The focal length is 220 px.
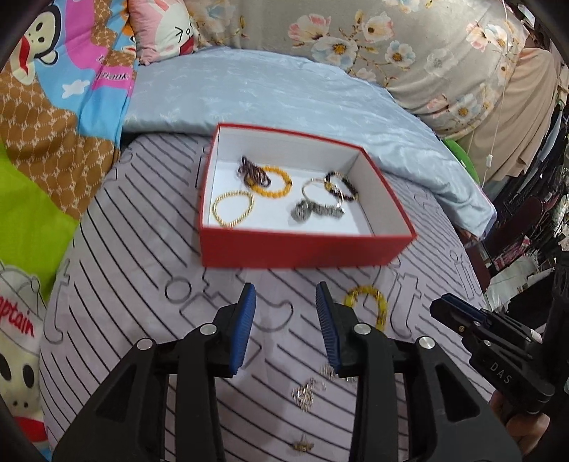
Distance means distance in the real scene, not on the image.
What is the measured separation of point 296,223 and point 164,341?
0.652 ft

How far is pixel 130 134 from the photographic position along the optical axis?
0.291 meters

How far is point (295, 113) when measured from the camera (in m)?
0.411

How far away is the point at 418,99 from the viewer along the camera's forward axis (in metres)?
0.887

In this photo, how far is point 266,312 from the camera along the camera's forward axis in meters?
0.196

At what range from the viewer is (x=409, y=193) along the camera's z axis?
0.407 m

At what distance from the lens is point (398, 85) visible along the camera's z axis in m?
0.883

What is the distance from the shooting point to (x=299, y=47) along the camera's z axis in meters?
0.778

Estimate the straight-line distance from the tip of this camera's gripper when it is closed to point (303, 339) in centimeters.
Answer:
9.0

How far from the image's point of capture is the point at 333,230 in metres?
0.281

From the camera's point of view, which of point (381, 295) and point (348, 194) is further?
point (348, 194)

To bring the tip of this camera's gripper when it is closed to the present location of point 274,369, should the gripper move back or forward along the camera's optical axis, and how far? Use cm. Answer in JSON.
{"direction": "forward", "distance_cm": 3.4}

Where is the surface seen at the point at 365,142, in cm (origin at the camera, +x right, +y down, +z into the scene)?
(17.0, -18.6, 41.0)

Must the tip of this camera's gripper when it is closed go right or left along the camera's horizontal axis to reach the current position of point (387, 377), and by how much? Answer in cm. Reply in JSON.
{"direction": "right", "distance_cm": 3.2}

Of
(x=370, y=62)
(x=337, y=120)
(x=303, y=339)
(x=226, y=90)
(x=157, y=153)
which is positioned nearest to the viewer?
(x=303, y=339)

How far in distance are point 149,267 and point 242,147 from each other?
207 mm

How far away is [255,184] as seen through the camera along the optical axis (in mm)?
286

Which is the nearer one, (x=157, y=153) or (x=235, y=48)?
(x=157, y=153)

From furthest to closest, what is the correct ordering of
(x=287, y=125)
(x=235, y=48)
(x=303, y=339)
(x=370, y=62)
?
(x=370, y=62) → (x=235, y=48) → (x=287, y=125) → (x=303, y=339)

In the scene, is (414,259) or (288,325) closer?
(288,325)

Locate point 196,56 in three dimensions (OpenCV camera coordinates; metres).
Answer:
(-0.349, -0.691, 0.607)

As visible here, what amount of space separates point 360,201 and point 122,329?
35.5 cm

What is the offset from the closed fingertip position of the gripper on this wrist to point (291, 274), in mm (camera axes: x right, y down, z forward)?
(7, 10, 96)

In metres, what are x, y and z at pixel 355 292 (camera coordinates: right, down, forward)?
(0.080, 0.069, 0.231)

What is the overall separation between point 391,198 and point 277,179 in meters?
0.163

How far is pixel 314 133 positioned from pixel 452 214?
45.8 centimetres

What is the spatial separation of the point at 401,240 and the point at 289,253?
12.3cm
